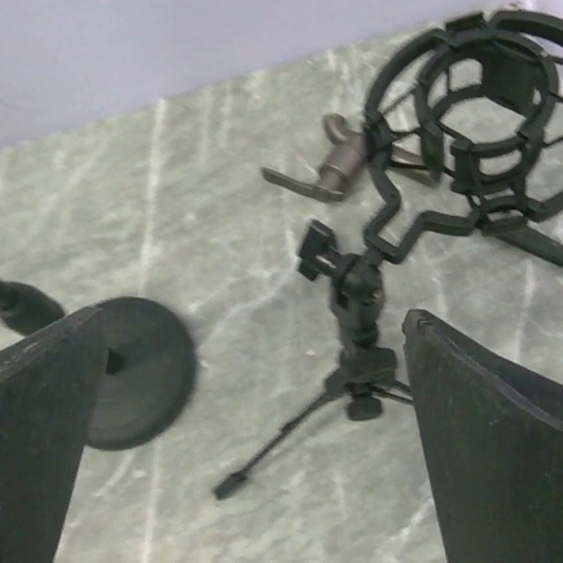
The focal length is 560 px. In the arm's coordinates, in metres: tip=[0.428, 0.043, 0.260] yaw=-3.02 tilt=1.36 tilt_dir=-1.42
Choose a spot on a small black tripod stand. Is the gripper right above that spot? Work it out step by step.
Small black tripod stand: at (357, 374)
Where the gripper would land: (325, 455)
Error right in the picture ≈ 0.026 m
Error up in the picture ≈ 0.013 m
Picture right, in the arm's axes = (cos(yaw), sin(yaw)) = (cos(-3.02), sin(-3.02)) = (-0.993, -0.121)
Picture up, in the arm's axes = (-sin(yaw), cos(yaw)) = (0.121, -0.993)
Move = error right × picture right + error up × picture up = 0.026 × (-0.993, -0.121) + 0.013 × (0.121, -0.993) = (-0.024, -0.016) m
Target = tip + move = (0.428, 0.043) + (-0.024, -0.016) = (0.404, 0.027) m
Distance to move = √((-0.024)² + (-0.016)²) = 0.029 m
Lined up (within 0.02 m)? 0.029 ≥ 0.02, so no
